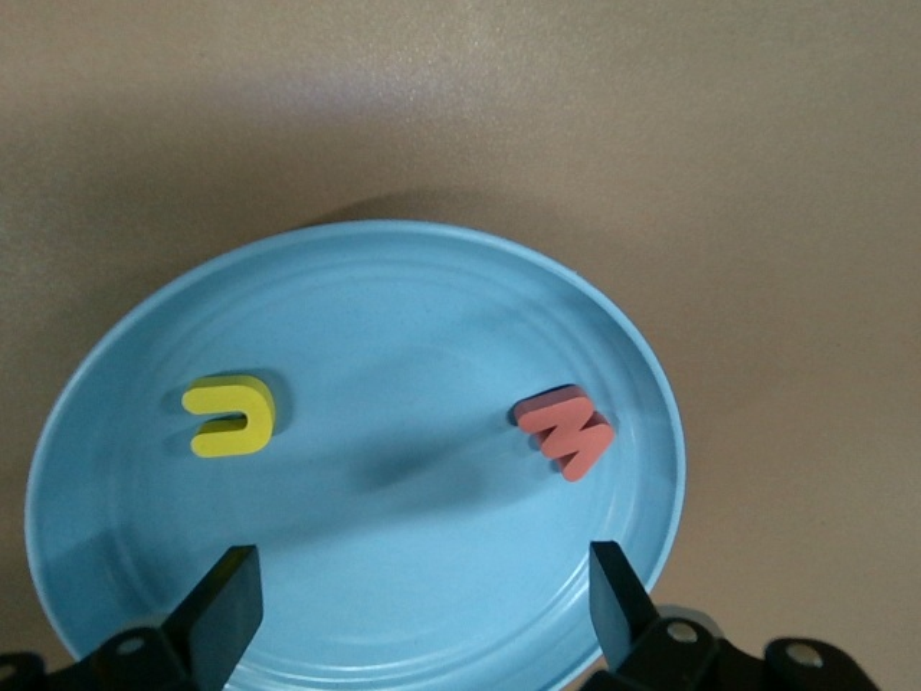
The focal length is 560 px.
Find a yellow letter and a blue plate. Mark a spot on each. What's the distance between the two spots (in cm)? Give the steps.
Yellow letter: at (262, 415), depth ≈ 16.5 cm
Blue plate: at (359, 576), depth ≈ 20.1 cm
Offset across the image ≈ 6.7 cm
Depth offset = 20.1 - 16.5 = 3.6 cm
Distance = √(offset across the image² + depth offset²) = √(6.7² + 3.6²) = 7.6 cm
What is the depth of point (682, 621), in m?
0.106
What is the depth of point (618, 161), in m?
0.171
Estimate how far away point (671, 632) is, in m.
0.104
